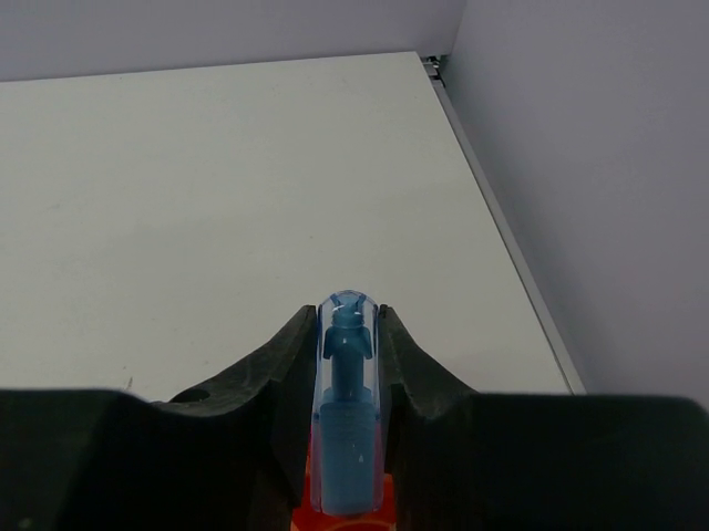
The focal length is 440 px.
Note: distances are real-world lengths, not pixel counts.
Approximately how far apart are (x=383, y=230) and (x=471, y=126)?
176 millimetres

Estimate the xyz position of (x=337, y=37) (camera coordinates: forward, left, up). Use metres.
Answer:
(0.428, 0.027, 0.224)

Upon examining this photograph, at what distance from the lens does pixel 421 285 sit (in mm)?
331

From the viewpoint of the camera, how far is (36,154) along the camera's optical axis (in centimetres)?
35.0

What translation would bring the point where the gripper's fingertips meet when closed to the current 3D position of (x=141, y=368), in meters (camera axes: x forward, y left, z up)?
(0.131, 0.139, -0.050)

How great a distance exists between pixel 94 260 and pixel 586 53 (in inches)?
14.70

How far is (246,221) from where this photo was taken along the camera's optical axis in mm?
341

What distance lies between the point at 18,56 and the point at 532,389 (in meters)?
0.50

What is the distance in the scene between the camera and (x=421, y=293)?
0.33 meters

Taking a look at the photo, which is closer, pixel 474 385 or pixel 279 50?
pixel 474 385

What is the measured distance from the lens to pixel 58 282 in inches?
11.85

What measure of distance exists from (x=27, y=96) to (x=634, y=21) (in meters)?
0.47

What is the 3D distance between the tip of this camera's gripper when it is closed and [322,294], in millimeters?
171

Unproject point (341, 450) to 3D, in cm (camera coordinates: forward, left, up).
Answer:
(12.9, 0.7, -5.6)

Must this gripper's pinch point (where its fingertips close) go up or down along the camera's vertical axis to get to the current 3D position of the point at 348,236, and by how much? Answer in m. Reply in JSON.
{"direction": "up", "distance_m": 0.040}

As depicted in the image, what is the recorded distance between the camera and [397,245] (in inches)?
13.63

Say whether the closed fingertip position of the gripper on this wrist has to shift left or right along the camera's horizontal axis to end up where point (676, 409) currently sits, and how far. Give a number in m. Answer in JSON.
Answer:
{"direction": "right", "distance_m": 0.030}

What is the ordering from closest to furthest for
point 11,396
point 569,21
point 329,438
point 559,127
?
point 11,396 < point 329,438 < point 569,21 < point 559,127

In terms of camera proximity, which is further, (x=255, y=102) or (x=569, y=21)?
(x=255, y=102)

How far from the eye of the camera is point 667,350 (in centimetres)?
26.9

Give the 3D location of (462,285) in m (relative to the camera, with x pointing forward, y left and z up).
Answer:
(0.335, -0.076, -0.018)

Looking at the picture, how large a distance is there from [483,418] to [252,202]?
338 millimetres

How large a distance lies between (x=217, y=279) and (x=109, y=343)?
81 mm

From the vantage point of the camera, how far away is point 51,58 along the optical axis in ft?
1.23

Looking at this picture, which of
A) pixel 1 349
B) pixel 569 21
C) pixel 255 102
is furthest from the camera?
pixel 255 102

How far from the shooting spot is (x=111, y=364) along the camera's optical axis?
0.28 m

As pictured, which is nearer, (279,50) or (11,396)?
(11,396)
